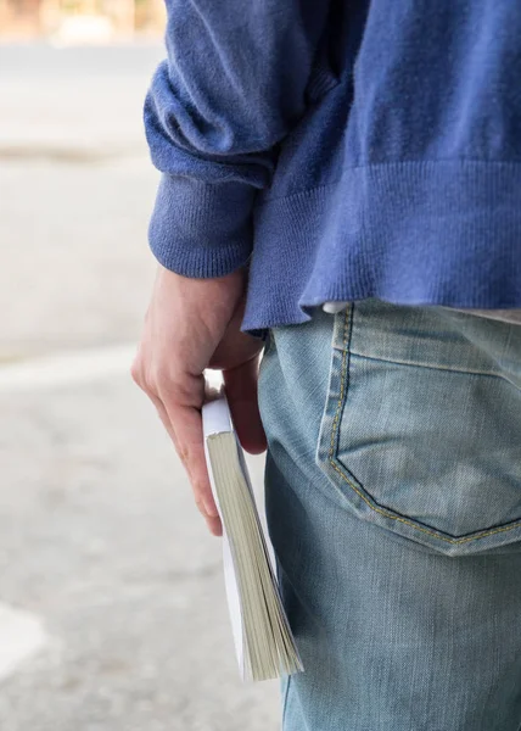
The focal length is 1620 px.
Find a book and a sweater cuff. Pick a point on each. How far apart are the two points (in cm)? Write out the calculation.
Book: pixel (246, 557), depth ≈ 114.5 cm
Sweater cuff: pixel (202, 226), depth ≈ 109.2 cm
Offset across the image ≈ 23.1 cm
Depth offset = 114.5 − 109.2 = 5.3 cm
Distance = √(offset across the image² + depth offset²) = √(23.1² + 5.3²) = 23.7 cm
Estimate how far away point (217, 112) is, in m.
1.04
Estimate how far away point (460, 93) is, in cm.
96.1
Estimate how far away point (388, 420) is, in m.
1.03
